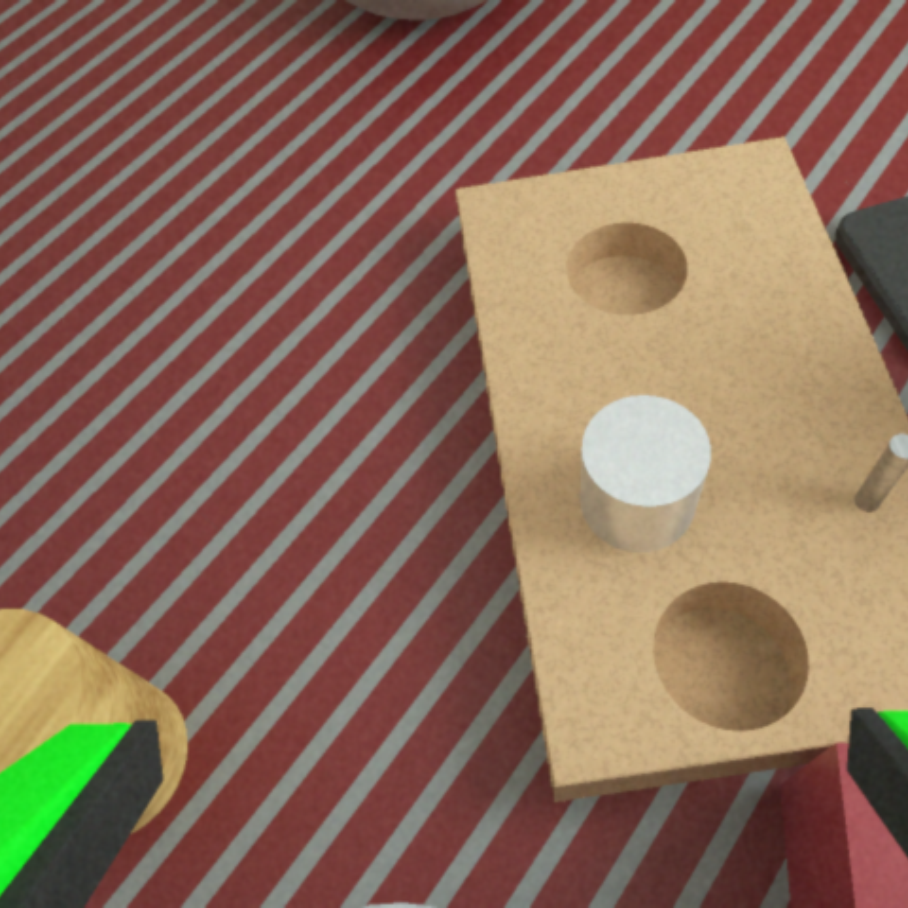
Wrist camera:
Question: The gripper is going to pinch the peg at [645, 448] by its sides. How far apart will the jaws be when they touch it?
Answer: 0.03 metres.

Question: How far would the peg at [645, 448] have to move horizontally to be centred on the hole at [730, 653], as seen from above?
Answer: 0.05 metres.

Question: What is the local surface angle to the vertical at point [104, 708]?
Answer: 0 degrees.

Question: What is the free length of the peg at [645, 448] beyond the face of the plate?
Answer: 0.03 metres.

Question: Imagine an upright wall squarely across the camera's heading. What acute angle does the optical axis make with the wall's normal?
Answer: 60 degrees.

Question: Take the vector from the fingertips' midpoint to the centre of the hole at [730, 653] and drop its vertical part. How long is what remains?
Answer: 0.07 metres.

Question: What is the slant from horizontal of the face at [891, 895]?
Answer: 0 degrees.

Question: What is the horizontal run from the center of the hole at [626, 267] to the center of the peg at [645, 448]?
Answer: 0.09 metres.

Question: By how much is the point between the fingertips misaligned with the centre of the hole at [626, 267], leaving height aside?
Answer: 0.19 metres.

